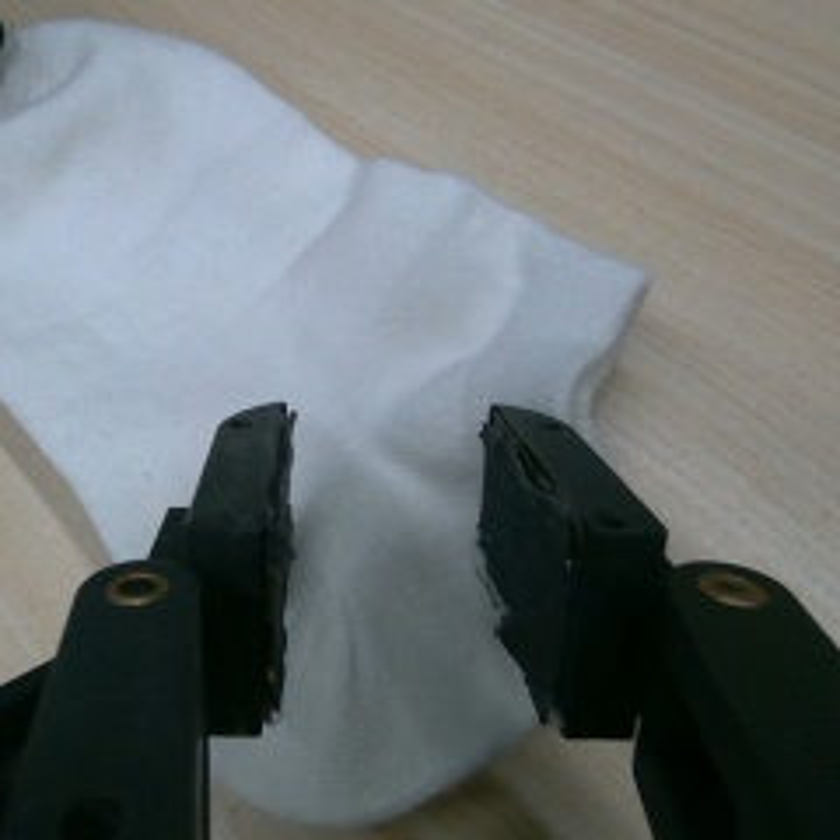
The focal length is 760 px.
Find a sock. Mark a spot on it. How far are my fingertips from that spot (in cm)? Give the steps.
Where the fingertips would meet: at (381, 463), depth ≈ 11.2 cm
Sock: at (246, 278), depth ≈ 13.1 cm
Forward = object depth - fingertip depth = 13.1 - 11.2 = 1.9 cm
Right of the fingertips ≈ -2.2 cm
Down from the fingertips ≈ -3.1 cm
Straight-line distance = √(forward² + right² + down²) = √(1.9² + (-2.2)² + (-3.1)²) = 4.2 cm
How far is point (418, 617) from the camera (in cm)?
9.2
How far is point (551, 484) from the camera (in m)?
0.077
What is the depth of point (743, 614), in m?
0.062
